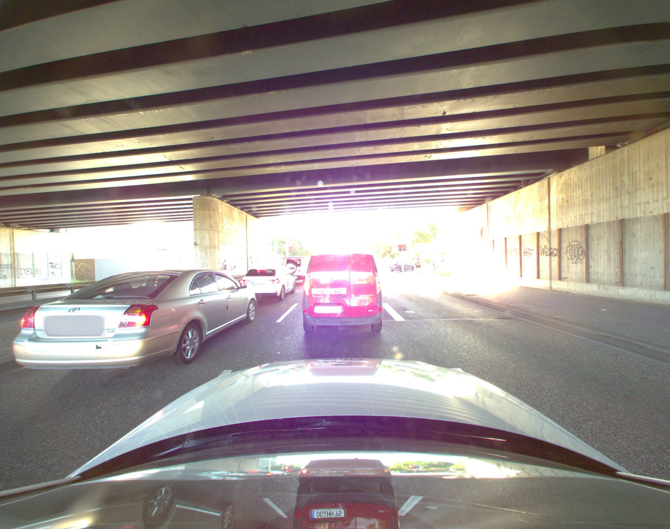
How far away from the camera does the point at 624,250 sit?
7.53m

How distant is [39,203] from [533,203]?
26711 millimetres

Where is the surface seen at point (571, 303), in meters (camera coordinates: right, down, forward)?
(6.79, 1.17, 7.33)

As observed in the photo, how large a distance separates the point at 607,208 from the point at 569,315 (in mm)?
4668

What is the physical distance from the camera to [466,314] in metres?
7.10

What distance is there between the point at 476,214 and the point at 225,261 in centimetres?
1526

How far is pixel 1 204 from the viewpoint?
15.4 meters

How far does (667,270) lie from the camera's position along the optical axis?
6528 mm

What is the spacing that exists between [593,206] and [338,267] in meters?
9.35

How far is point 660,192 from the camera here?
6.64m

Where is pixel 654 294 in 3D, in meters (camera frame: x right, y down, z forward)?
(8.58, 0.84, 6.84)

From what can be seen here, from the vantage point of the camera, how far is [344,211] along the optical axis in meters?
19.1

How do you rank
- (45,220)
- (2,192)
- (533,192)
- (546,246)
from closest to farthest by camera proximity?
(546,246) → (533,192) → (2,192) → (45,220)

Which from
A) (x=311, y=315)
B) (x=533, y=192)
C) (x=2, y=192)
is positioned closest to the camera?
(x=311, y=315)

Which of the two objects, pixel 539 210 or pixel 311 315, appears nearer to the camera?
pixel 311 315

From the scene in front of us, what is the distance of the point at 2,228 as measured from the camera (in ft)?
63.1

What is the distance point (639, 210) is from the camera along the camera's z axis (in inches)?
280

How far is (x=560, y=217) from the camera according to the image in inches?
383

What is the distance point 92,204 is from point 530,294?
76.9ft

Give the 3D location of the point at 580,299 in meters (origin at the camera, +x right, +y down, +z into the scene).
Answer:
(7.46, 1.13, 7.76)

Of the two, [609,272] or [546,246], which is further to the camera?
[546,246]

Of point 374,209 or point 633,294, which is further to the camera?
point 374,209

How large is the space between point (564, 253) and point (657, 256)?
2.82 meters
